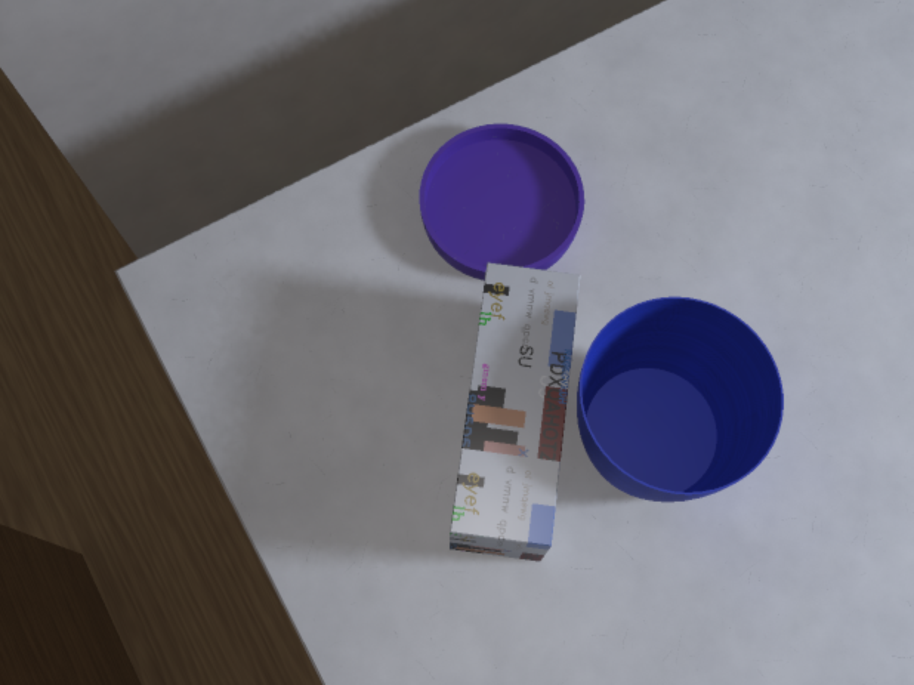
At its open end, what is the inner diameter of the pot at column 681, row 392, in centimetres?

about 13.6cm

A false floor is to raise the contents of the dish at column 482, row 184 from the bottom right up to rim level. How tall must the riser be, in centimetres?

about 1.8cm

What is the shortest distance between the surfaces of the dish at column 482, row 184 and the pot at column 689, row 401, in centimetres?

about 9.8cm

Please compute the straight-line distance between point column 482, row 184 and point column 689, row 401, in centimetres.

about 24.9cm

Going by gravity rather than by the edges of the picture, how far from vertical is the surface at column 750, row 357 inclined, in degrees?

about 4°

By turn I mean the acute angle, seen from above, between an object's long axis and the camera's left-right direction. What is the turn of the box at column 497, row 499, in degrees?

about 82°

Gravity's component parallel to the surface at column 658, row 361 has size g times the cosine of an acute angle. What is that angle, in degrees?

about 14°

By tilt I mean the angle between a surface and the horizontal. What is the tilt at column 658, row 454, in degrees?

about 0°

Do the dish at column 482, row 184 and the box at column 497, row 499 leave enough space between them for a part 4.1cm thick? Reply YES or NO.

NO

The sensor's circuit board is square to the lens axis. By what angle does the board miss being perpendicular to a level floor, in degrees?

about 72°

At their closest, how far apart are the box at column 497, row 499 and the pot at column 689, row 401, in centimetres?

about 0.6cm

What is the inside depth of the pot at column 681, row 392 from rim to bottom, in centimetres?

about 11.5cm

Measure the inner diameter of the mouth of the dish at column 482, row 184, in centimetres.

about 12.7cm

